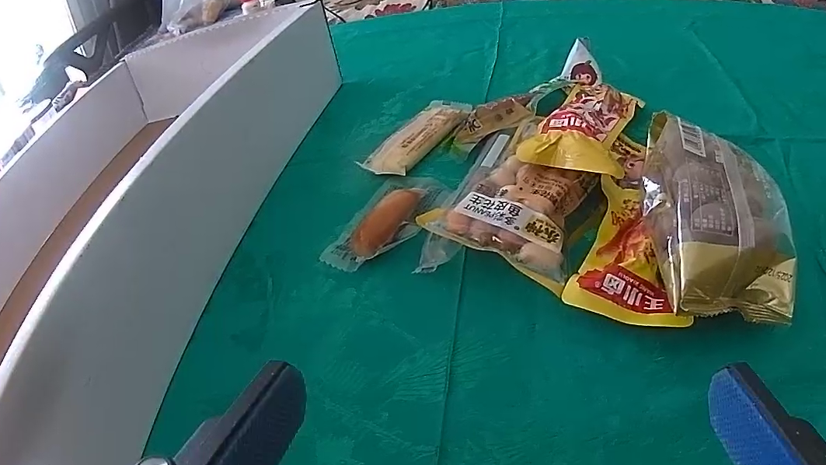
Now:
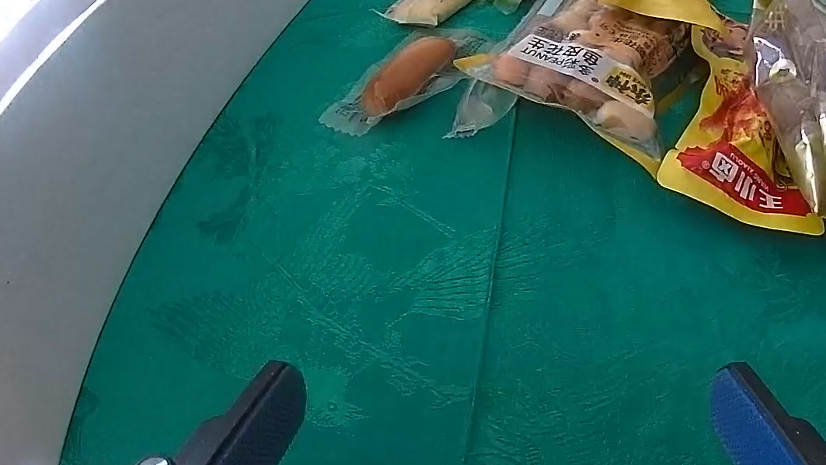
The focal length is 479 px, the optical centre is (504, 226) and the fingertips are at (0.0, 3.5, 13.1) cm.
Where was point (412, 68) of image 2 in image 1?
[387, 217]
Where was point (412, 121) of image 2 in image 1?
[389, 261]
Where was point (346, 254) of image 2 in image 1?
[345, 360]
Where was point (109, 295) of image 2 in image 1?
[163, 388]
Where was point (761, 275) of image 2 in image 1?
[643, 360]
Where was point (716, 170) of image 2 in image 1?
[607, 287]
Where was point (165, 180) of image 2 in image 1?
[199, 301]
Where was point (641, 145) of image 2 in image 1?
[550, 274]
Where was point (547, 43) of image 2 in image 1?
[483, 199]
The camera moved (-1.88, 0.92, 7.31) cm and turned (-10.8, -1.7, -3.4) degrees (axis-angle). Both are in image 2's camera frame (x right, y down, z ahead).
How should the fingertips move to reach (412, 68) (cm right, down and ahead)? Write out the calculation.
Same point in image 1: (387, 217)
Lens distortion: too large to triangulate
Depth by eye ≈ 20.3 cm
Right of the camera ≈ -4.1 cm
Down from the camera ≈ -7.1 cm
From the fingertips = (right, down, depth) − fingertips = (-4.1, -7.1, 20.3) − (0.0, 3.5, 13.1) = (-4.1, -10.6, 7.2) cm
Is that point where the fingertips would close? no
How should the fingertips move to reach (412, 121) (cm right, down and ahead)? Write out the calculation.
Same point in image 1: (389, 261)
Lens distortion: too large to triangulate
Depth by eye ≈ 20.5 cm
Right of the camera = (x − centre x) × depth / focal length = (412 − 504) × 20.5 / 479 = -3.9 cm
Down from the camera = (y − centre y) × depth / focal length = (121 − 226) × 20.5 / 479 = -4.5 cm
From the fingertips = (right, down, depth) − fingertips = (-3.9, -4.5, 20.5) − (0.0, 3.5, 13.1) = (-3.9, -8.0, 7.4) cm
Is that point where the fingertips would close? no
